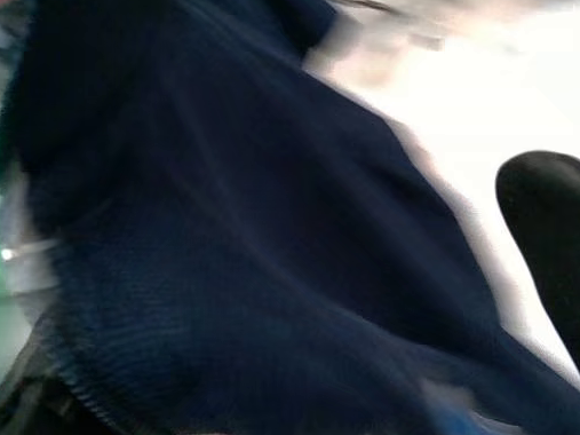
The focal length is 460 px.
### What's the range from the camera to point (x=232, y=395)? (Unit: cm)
Looking through the camera, point (x=232, y=395) is about 6.2cm away.

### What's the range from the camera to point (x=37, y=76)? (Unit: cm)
Looking through the camera, point (x=37, y=76) is about 6.8cm away.

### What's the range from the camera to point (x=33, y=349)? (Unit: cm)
Looking through the camera, point (x=33, y=349) is about 6.1cm away.

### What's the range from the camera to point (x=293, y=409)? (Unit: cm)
Looking through the camera, point (x=293, y=409) is about 6.5cm away.

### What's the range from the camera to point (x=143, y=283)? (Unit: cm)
Looking through the camera, point (x=143, y=283) is about 6.2cm away.

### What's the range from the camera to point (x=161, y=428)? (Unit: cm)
Looking through the camera, point (x=161, y=428) is about 6.2cm away.

